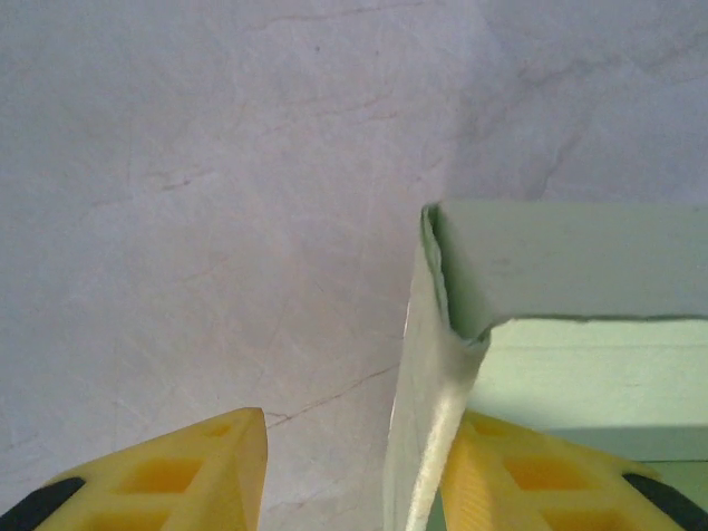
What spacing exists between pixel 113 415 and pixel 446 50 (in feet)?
0.54

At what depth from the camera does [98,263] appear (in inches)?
4.81

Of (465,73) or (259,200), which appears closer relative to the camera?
(259,200)

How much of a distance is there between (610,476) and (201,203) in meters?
0.12

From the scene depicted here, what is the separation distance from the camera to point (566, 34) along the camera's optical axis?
6.99 inches

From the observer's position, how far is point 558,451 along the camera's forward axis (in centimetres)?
7.1

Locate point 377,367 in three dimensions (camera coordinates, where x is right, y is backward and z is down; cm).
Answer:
(0.8, -15.0, 3.5)

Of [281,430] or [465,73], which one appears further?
[465,73]

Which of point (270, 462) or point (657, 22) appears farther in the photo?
point (657, 22)

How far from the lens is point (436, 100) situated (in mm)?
158

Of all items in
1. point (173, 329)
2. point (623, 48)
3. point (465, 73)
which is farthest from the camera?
point (623, 48)

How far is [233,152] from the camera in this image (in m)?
0.14

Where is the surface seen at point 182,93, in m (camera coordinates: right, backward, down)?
(-0.051, -0.130, -0.052)

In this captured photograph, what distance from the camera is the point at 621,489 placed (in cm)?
6.0

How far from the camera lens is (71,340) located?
0.12 meters

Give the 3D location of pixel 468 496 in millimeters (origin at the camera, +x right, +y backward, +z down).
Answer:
(19, -71, 38)

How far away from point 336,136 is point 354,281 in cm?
4.9

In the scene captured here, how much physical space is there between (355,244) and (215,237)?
4.5 centimetres

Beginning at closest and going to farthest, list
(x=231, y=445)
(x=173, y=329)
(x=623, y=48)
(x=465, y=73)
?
(x=231, y=445), (x=173, y=329), (x=465, y=73), (x=623, y=48)

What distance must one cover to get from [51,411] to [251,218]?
0.255 ft

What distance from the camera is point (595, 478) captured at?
0.06 metres

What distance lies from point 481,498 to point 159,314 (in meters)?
0.10

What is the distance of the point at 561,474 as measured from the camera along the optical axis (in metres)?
0.07
